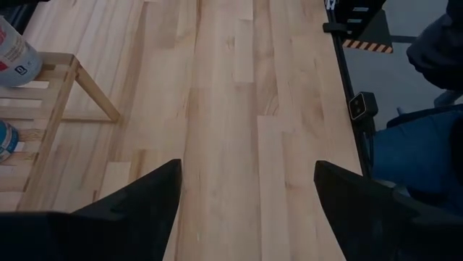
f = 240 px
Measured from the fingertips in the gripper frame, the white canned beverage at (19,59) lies 24.4 centimetres to the left, 4.4 centimetres up and 16.9 centimetres forward.
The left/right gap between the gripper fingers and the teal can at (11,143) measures 24.2 centimetres to the left.
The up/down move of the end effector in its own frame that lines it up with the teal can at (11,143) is 3.9 centimetres down.
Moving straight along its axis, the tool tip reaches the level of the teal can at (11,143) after 12.7 centimetres.
